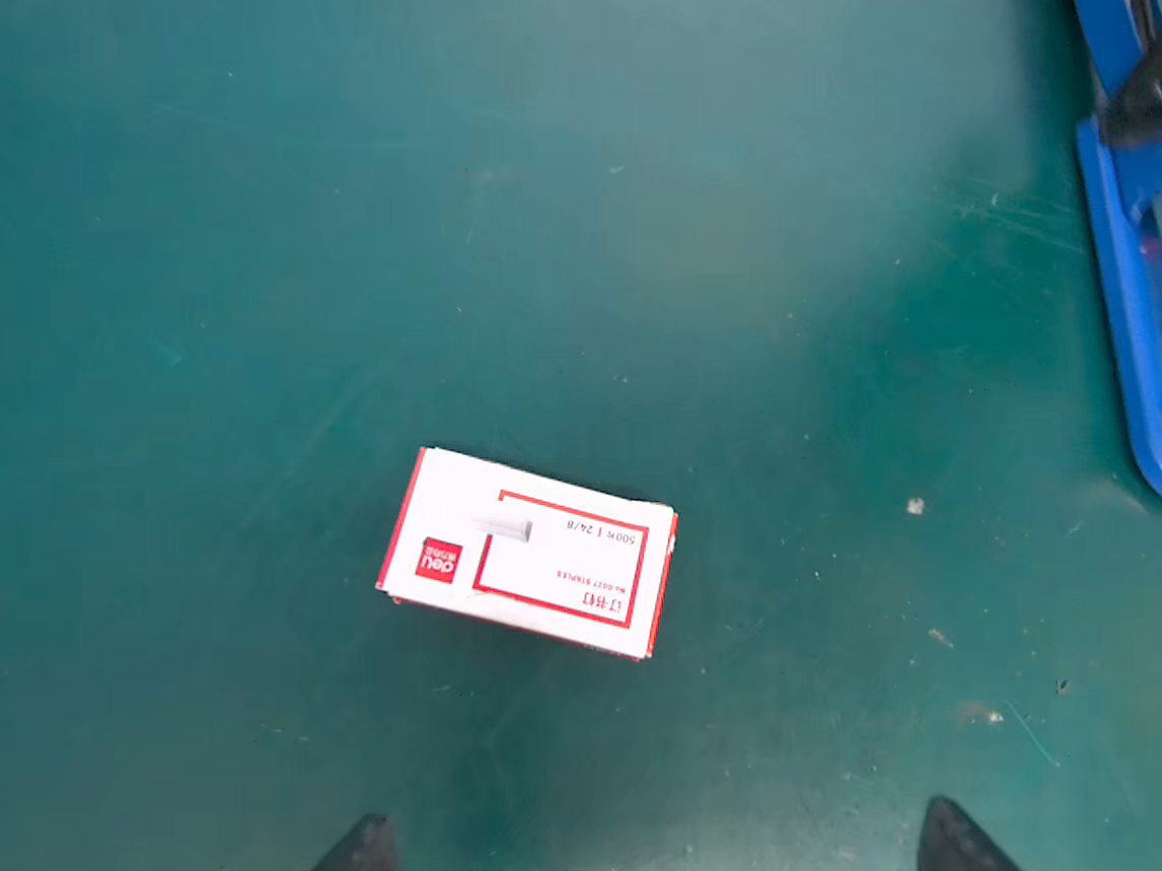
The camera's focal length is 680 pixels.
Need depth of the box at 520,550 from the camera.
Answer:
About 17.9 centimetres
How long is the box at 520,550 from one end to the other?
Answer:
About 7.1 centimetres
